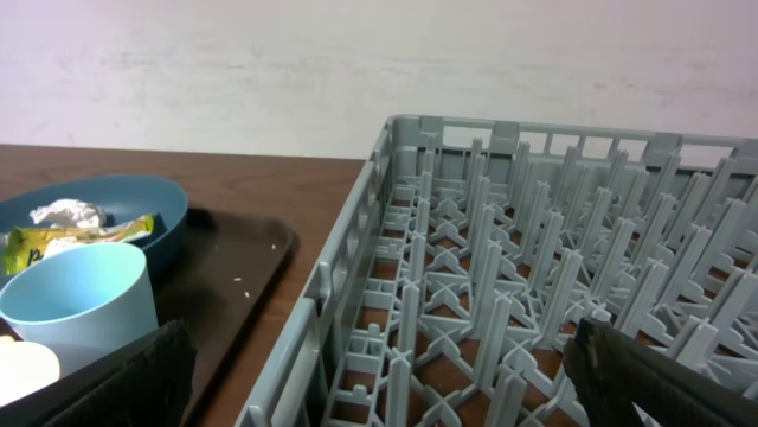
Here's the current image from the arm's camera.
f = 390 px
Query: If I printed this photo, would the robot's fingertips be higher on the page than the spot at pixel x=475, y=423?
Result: yes
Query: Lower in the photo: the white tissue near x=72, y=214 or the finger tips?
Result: the finger tips
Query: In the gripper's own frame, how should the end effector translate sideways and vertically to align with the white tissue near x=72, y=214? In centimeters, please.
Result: left: 31.3 cm, down: 9.3 cm
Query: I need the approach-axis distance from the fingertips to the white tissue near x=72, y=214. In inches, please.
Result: 11.0 in
